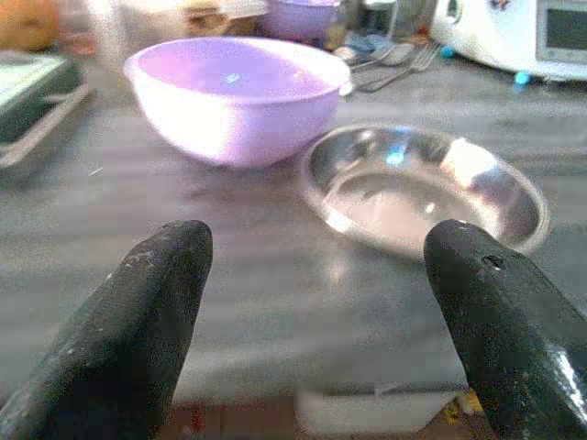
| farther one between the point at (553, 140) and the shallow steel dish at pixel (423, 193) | The point at (553, 140) |
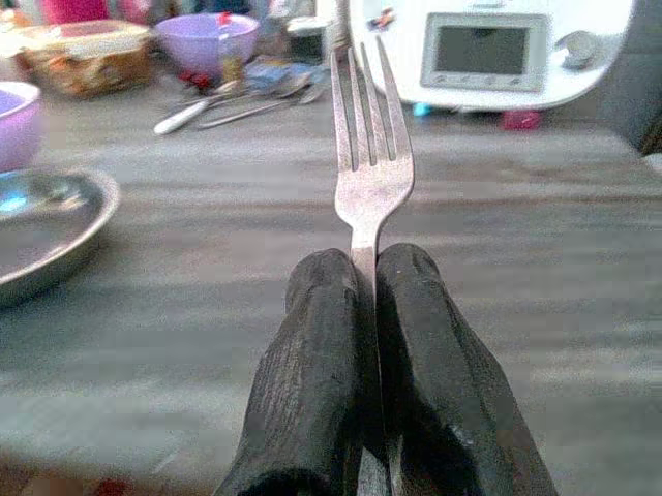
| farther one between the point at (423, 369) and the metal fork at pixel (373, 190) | The metal fork at pixel (373, 190) |
